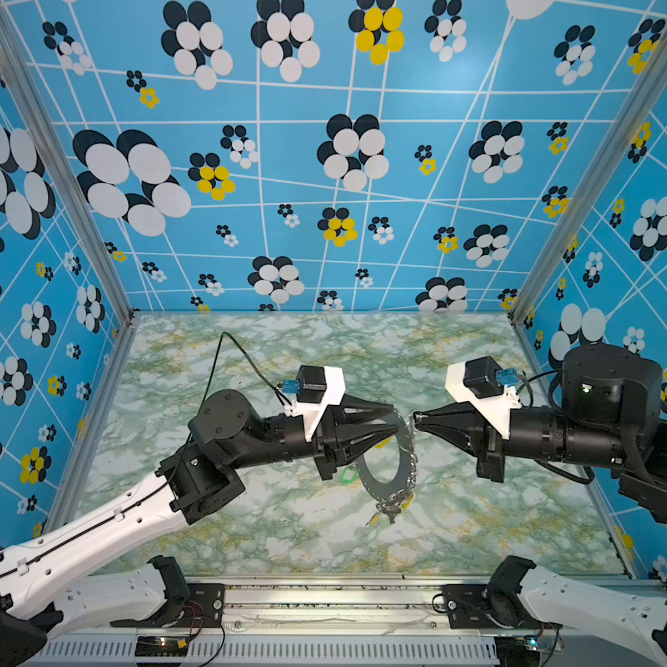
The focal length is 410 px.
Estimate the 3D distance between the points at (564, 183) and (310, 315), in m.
0.699
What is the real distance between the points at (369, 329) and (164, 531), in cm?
84.9
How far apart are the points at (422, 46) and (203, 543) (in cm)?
104.0
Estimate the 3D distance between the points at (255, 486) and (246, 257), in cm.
59.5
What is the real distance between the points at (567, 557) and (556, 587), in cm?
26.2
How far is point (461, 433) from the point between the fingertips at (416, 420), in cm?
6.4
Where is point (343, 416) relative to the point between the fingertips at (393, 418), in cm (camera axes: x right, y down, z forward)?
-5.6, 0.3, 3.2
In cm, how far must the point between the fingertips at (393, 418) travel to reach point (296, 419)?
11.9
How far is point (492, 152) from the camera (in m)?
0.896
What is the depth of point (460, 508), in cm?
86.7
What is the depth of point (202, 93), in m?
0.814
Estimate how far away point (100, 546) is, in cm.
42.8
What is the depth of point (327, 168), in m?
0.925
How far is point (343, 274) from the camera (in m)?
1.156
